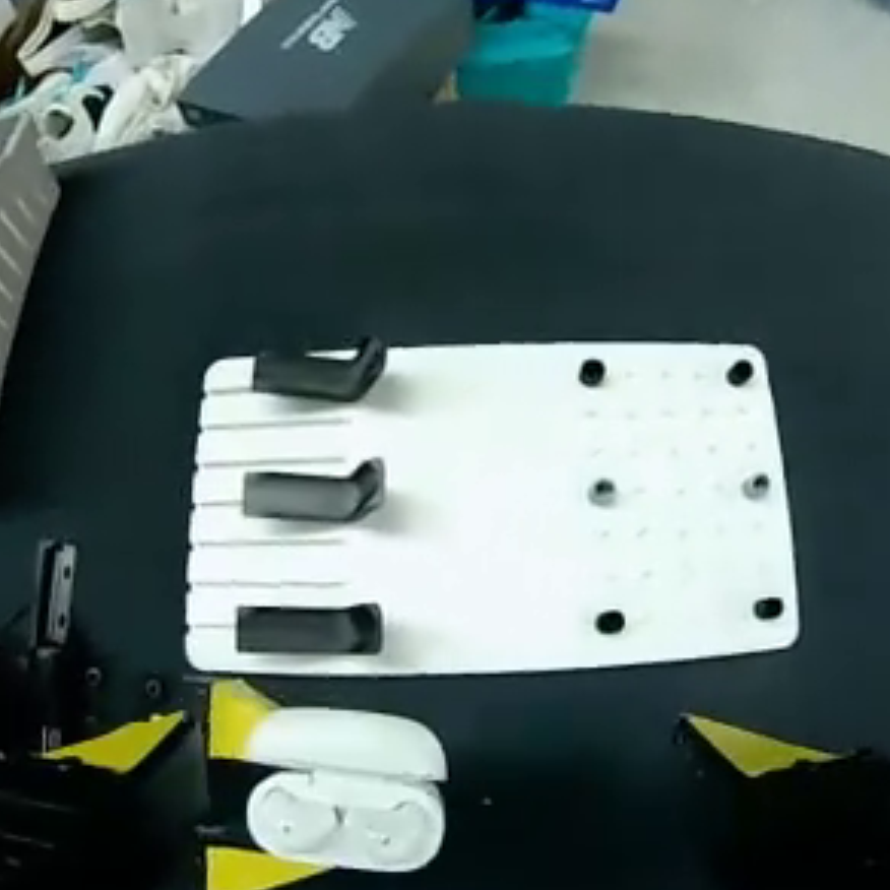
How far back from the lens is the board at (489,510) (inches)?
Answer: approx. 11.8 in
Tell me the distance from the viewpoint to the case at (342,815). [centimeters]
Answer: approx. 14.2 cm
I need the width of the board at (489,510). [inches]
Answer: approx. 6.3 in
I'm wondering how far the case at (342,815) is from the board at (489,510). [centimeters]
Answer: approx. 17.8 cm
